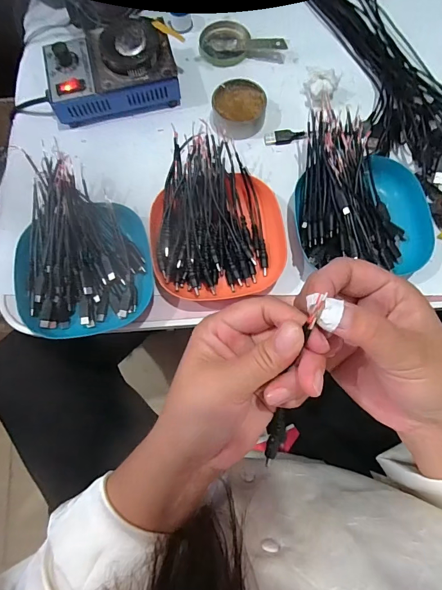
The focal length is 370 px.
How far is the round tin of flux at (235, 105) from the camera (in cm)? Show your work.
Edges: (239, 78), (239, 140)
True size: about 7.4 cm
Size in the image = 140 - 78 = 62 px
Depth = focal length * true size / size in the image = 370 * 7.4 / 62 = 44.2 cm
